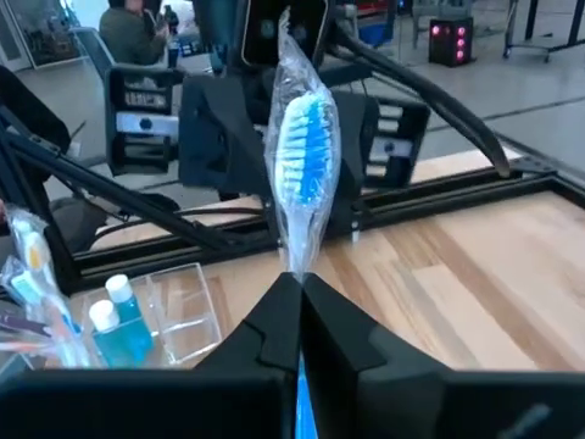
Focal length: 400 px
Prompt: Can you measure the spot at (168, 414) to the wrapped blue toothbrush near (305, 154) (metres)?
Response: Looks like 0.078 m.

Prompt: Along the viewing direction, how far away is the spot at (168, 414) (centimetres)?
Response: Looks like 3.5 cm.

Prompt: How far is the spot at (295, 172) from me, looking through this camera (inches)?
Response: 4.1 in.

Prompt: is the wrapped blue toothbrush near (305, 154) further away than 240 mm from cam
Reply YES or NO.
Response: NO

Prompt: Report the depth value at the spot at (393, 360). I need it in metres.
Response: Estimated at 0.062 m.

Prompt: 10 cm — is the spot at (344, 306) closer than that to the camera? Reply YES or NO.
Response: YES

